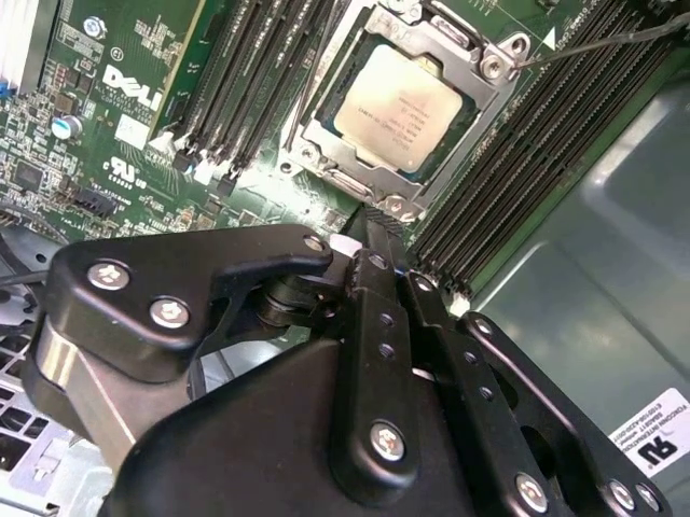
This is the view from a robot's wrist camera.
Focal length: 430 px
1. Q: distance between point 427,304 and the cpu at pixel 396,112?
9.3 centimetres
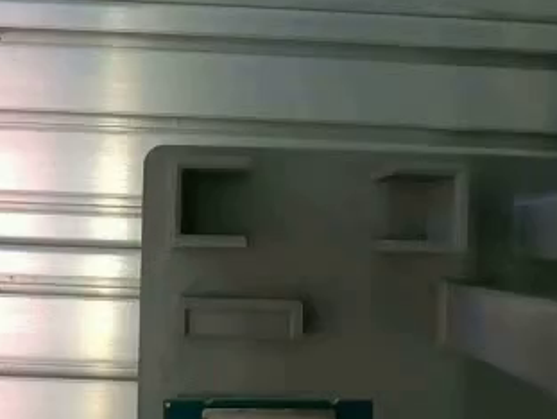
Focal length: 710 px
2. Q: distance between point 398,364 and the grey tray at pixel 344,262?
5.5 centimetres
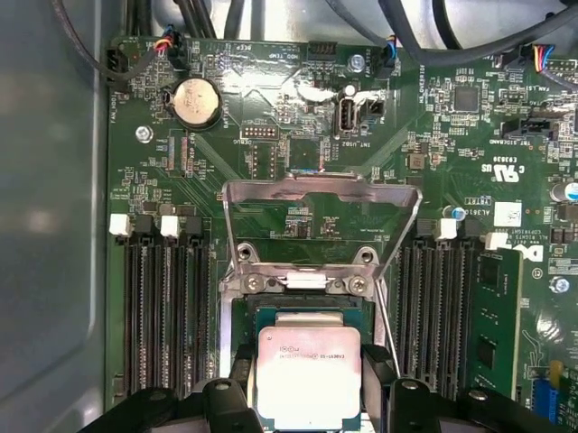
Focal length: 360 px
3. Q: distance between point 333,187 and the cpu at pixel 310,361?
7.6 centimetres
